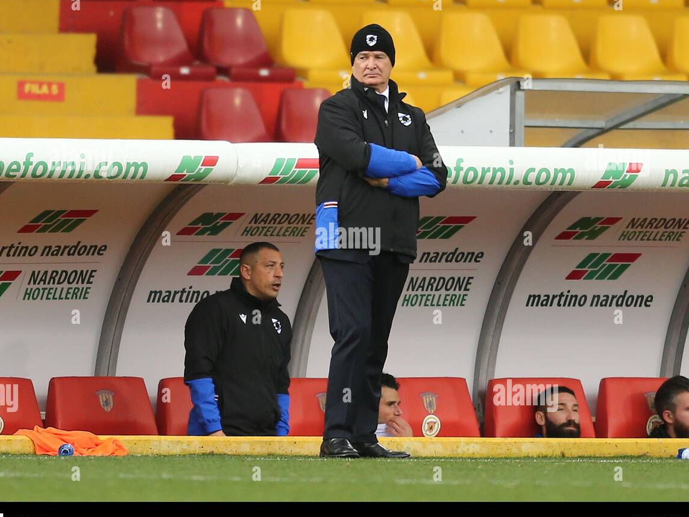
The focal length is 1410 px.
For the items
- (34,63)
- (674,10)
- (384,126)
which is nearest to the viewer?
(384,126)

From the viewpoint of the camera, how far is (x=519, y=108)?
7851mm

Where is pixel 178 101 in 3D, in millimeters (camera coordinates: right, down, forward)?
(-1472, -1397, 12512)

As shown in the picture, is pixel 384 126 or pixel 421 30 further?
pixel 421 30

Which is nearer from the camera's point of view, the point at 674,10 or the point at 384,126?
the point at 384,126

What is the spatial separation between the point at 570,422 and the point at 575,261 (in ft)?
3.30

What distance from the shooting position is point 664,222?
8.49m

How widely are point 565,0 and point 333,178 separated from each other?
9821 millimetres

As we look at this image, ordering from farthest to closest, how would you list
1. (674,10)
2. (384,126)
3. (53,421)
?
(674,10) → (53,421) → (384,126)

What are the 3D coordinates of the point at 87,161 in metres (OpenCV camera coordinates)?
(-1.16, -0.44, 6.36)

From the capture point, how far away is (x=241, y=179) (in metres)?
6.65

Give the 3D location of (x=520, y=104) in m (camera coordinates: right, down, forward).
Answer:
(0.98, -0.86, 7.86)

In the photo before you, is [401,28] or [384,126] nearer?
[384,126]

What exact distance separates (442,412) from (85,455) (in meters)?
2.65

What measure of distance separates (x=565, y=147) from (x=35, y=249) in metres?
2.89

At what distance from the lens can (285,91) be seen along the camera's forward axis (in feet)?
40.9

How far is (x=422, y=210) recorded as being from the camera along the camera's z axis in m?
8.10

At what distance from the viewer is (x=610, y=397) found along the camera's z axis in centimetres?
832

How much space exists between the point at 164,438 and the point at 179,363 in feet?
4.75

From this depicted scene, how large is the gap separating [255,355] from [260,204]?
1.22 m

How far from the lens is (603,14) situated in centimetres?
1456

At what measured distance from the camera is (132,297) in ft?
25.6

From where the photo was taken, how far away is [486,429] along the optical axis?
26.9 feet
